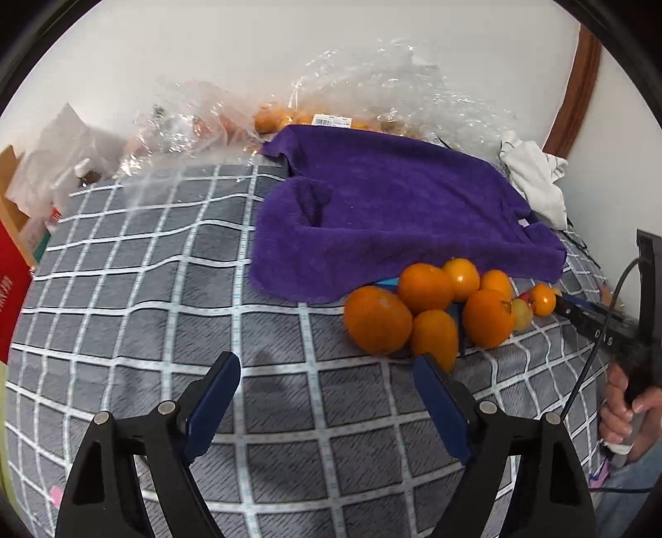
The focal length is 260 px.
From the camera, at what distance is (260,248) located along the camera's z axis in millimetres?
166

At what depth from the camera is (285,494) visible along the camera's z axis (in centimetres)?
9.3

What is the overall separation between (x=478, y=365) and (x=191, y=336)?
191 millimetres

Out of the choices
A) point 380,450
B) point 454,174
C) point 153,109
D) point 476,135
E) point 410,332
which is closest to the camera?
point 380,450

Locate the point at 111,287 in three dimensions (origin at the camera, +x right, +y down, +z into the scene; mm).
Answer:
(-167, 0, 144)

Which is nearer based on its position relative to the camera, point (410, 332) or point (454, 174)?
point (410, 332)

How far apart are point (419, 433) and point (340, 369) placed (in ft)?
0.20

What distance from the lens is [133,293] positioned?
5.68 inches

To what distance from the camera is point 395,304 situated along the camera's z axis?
0.14 meters

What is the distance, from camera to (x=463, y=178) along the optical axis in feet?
1.06

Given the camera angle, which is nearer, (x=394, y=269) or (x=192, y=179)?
(x=394, y=269)

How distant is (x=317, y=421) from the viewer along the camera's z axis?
120 mm

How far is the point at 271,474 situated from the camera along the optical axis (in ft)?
0.33

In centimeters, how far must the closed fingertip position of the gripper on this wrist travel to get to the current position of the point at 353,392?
2.7

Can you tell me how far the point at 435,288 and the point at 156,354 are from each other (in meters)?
0.18

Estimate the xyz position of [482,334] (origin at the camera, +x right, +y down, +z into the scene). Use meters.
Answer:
(0.105, 0.032, 0.148)

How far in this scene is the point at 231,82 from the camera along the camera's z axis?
308 mm

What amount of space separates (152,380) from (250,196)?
174 millimetres

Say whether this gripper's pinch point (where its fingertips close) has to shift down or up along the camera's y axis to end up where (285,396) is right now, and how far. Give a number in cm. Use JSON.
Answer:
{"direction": "down", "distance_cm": 2.4}

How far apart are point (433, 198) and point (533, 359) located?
203 millimetres

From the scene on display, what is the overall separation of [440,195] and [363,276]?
0.18 m

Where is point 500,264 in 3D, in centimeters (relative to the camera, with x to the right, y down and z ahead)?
(16.3, -2.1, 20.0)

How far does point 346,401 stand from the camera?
12.8cm

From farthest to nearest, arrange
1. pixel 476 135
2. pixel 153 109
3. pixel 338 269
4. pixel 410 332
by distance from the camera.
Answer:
pixel 476 135 → pixel 153 109 → pixel 338 269 → pixel 410 332

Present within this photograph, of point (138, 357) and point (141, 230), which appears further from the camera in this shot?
point (141, 230)

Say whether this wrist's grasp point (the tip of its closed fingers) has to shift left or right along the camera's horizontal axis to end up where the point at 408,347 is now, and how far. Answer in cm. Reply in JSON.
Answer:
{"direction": "right", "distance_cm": 5.1}

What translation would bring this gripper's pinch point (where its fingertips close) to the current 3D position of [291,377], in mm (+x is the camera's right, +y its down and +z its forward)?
(-20, 15, 2)
